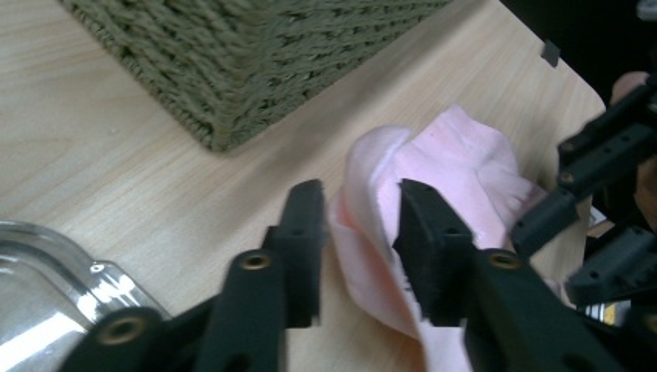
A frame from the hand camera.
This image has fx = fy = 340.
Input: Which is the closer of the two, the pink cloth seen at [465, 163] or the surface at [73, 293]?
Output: the surface at [73, 293]
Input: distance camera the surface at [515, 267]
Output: 3 in
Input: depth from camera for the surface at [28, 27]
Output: 5 in
